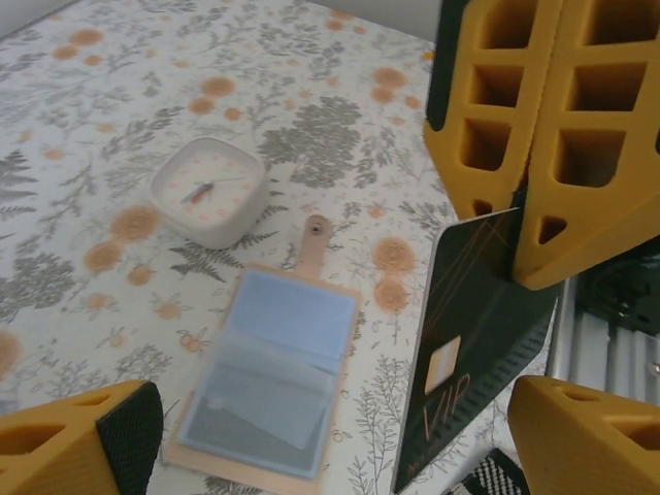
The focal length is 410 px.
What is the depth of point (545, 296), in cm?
11.3
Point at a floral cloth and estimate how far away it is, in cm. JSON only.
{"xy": [110, 299], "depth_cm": 32.6}
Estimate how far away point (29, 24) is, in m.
0.539
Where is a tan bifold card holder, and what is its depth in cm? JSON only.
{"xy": [255, 422], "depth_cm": 27.8}
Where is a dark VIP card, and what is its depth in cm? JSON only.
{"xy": [485, 324], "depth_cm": 8.8}
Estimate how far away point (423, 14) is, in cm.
65.9
